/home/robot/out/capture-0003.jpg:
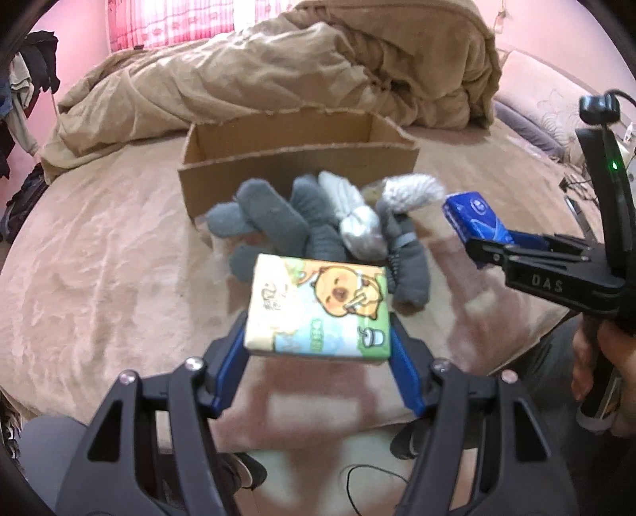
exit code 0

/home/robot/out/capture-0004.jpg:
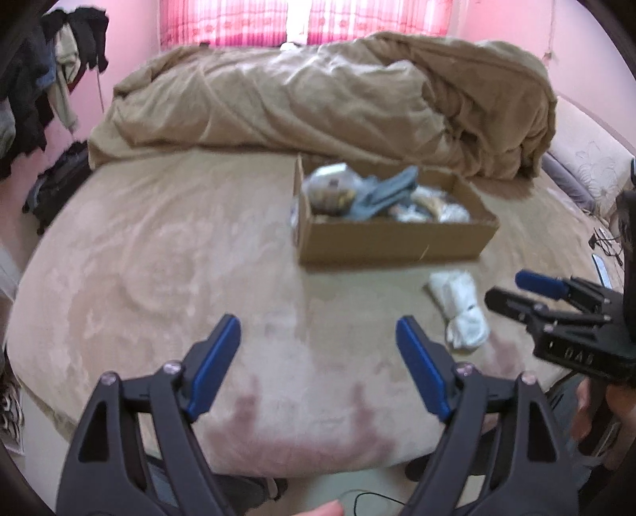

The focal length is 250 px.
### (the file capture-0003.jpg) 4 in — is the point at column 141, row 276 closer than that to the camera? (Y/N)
N

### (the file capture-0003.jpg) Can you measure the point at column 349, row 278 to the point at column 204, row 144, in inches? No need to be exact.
11 in

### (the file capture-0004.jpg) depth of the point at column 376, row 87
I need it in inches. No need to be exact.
14 in

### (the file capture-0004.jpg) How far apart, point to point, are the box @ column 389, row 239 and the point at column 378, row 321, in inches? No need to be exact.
3 in

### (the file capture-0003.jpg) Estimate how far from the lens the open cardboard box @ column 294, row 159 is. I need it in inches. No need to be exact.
8 in

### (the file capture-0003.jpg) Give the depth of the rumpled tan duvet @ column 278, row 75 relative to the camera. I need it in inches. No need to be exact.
13 in

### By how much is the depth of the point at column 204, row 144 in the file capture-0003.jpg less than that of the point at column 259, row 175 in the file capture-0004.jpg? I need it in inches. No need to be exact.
4 in

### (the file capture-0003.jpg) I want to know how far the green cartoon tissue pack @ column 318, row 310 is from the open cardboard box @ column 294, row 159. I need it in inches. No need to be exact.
6 in

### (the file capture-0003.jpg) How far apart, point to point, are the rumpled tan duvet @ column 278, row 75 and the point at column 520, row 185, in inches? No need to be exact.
21 in

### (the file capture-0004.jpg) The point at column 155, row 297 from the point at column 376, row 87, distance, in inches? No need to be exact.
18 in

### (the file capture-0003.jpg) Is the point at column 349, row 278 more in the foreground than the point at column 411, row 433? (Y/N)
Y

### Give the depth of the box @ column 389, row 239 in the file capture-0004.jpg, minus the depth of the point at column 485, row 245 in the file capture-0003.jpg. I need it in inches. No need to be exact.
3 in

